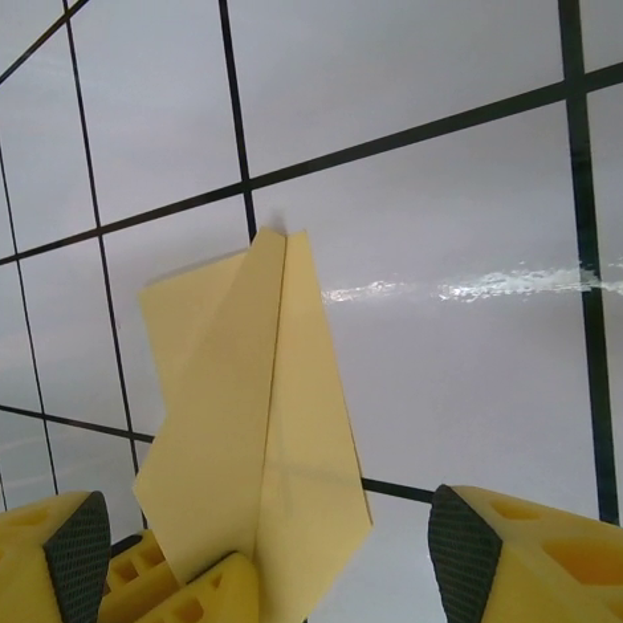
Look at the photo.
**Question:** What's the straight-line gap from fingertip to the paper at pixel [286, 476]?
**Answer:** 9.7 cm

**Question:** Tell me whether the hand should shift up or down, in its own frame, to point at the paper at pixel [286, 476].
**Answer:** down

